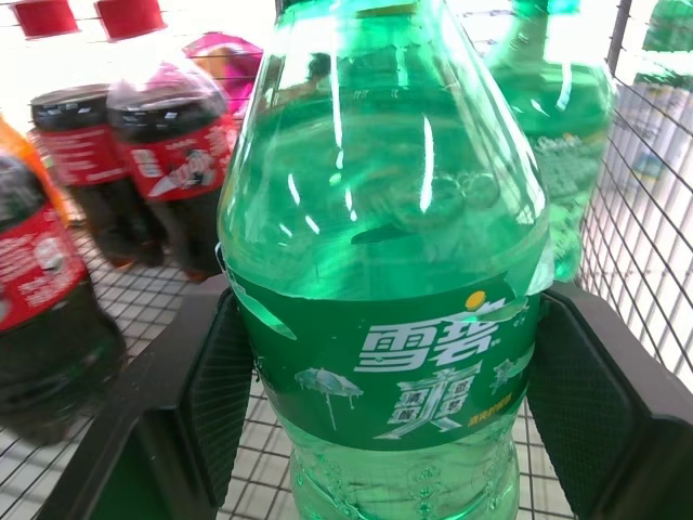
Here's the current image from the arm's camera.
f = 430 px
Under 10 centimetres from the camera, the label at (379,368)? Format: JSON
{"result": true}
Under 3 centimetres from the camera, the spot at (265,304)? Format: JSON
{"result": false}
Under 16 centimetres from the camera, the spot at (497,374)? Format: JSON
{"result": true}
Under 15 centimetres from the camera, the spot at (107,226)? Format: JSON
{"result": false}
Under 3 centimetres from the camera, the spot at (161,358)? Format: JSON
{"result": false}
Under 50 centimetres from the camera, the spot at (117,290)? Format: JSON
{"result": true}
